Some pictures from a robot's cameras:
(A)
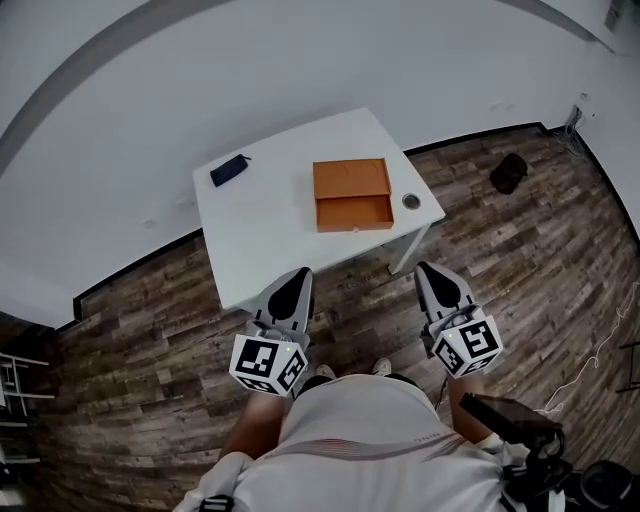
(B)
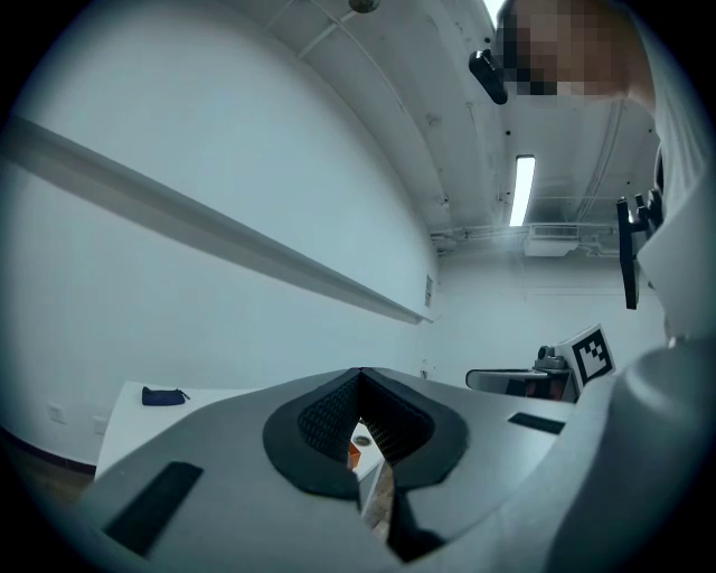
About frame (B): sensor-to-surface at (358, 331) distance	160 cm.
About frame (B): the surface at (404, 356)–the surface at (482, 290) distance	213 cm.
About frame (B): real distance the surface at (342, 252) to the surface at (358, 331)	81 cm.
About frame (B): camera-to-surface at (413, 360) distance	279 cm.
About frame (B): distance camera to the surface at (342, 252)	118 cm.
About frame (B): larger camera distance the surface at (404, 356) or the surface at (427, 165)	The surface at (404, 356).
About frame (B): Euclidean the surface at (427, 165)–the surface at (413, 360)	302 cm.
